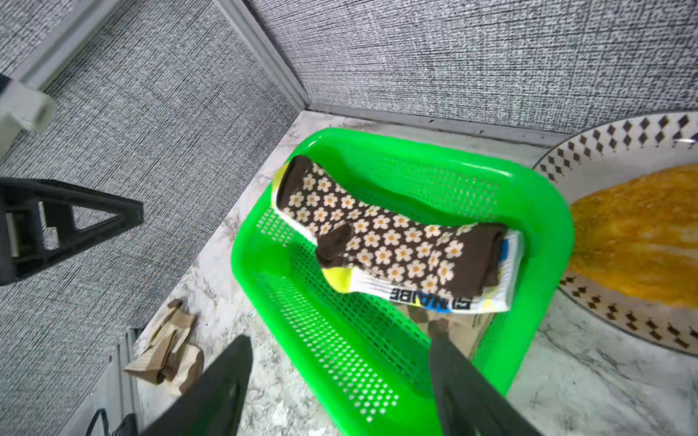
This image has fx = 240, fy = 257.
nearest to cam (the surface at (479, 65)|the surface at (625, 208)): the surface at (625, 208)
Distance (the surface at (350, 244), the surface at (625, 208)): 24 centimetres
the surface at (450, 214) depth: 31 centimetres
the surface at (321, 33) depth: 49 centimetres
farther object (the surface at (350, 244) | the surface at (252, 393)): the surface at (252, 393)
measured depth of the surface at (302, 306): 35 centimetres
